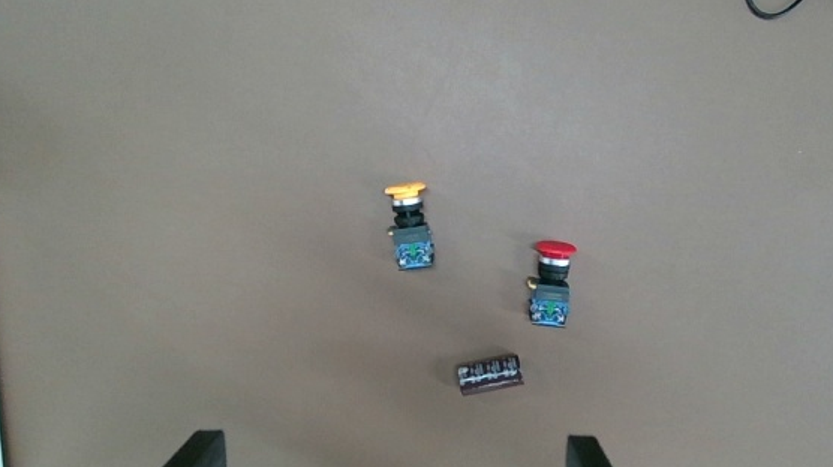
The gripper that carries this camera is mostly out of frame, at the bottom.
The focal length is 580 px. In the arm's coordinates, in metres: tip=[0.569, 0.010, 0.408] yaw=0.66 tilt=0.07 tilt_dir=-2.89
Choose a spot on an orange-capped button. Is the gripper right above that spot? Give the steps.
Orange-capped button: at (408, 225)
Where the gripper would land: (450, 261)
Offset right in the picture ≈ -0.038 m
Offset up in the picture ≈ 0.037 m
Picture right, in the arm's axes = (cos(yaw), sin(yaw)) = (cos(0.66), sin(0.66)) = (0.790, 0.613)
Picture up, in the arm's axes = (-sin(yaw), cos(yaw)) = (-0.613, 0.790)
Move = offset right × picture right + offset up × picture up = -0.038 × (0.790, 0.613) + 0.037 × (-0.613, 0.790) = (-0.053, 0.006) m
Goal = tip + move = (0.569, 0.010) + (-0.053, 0.006) = (0.516, 0.016) m
Length of the move = √((-0.053)² + 0.006²) = 0.053 m
Lined up (within 0.02 m)? 0.053 ≥ 0.02, so no
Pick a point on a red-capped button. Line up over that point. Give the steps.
Red-capped button: at (552, 280)
Where the gripper would land: (450, 261)
Offset right in the picture ≈ 0.098 m
Offset up in the picture ≈ -0.018 m
Picture right, in the arm's axes = (cos(yaw), sin(yaw)) = (cos(0.66), sin(0.66)) = (0.790, 0.613)
Picture up, in the arm's axes = (-sin(yaw), cos(yaw)) = (-0.613, 0.790)
Move = offset right × picture right + offset up × picture up = 0.098 × (0.790, 0.613) + (-0.018) × (-0.613, 0.790) = (0.088, 0.046) m
Goal = tip + move = (0.569, 0.010) + (0.088, 0.046) = (0.657, 0.056) m
Length of the move = √(0.088² + 0.046²) = 0.099 m
Lined up already (within 0.02 m)? 0.099 ≥ 0.02, so no
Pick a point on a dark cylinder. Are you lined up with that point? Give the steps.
Dark cylinder: at (490, 374)
Where the gripper would land: (450, 261)
Offset right in the picture ≈ 0.039 m
Offset up in the picture ≈ -0.108 m
Picture right, in the arm's axes = (cos(yaw), sin(yaw)) = (cos(0.66), sin(0.66)) = (0.790, 0.613)
Picture up, in the arm's axes = (-sin(yaw), cos(yaw)) = (-0.613, 0.790)
Move = offset right × picture right + offset up × picture up = 0.039 × (0.790, 0.613) + (-0.108) × (-0.613, 0.790) = (0.097, -0.061) m
Goal = tip + move = (0.569, 0.010) + (0.097, -0.061) = (0.666, -0.051) m
Length of the move = √(0.097² + (-0.061)²) = 0.115 m
Lined up (within 0.02 m)? 0.115 ≥ 0.02, so no
